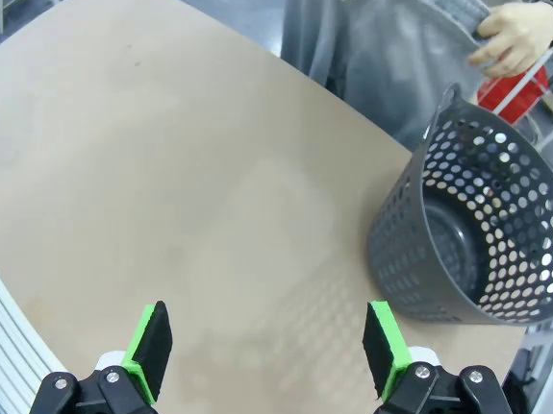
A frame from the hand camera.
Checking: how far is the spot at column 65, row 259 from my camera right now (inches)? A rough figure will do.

16 in.

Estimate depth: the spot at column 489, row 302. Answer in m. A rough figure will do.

0.41 m.

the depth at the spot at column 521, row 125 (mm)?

2041 mm.

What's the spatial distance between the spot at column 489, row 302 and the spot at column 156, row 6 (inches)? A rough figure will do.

32 in.

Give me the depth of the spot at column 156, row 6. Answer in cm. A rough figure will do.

63 cm.

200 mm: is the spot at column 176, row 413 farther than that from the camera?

Yes.

